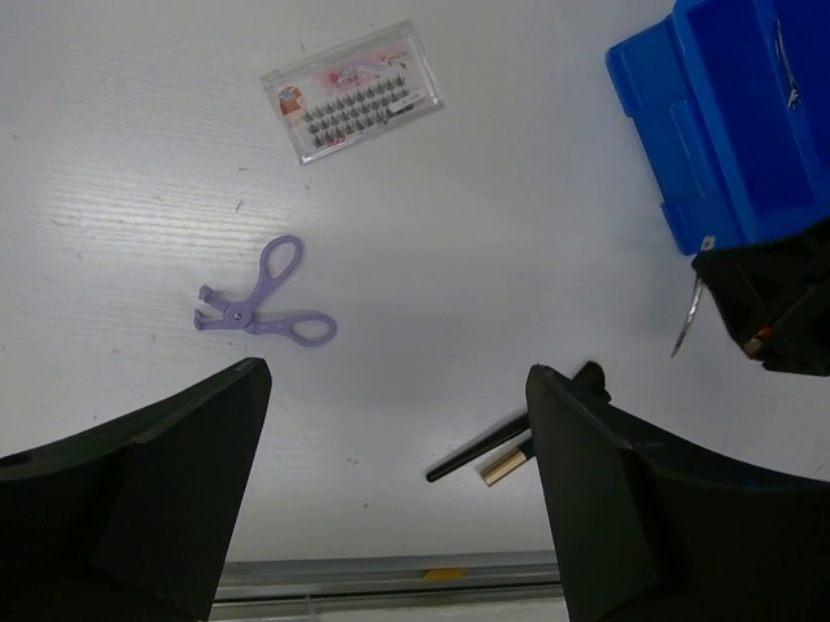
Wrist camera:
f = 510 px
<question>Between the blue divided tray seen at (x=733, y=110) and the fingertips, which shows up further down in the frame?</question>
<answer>the fingertips</answer>
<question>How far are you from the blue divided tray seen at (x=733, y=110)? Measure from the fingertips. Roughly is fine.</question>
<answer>436 millimetres</answer>
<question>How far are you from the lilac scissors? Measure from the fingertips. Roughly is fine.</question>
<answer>251 millimetres</answer>
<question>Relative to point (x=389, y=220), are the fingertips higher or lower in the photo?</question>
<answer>lower</answer>
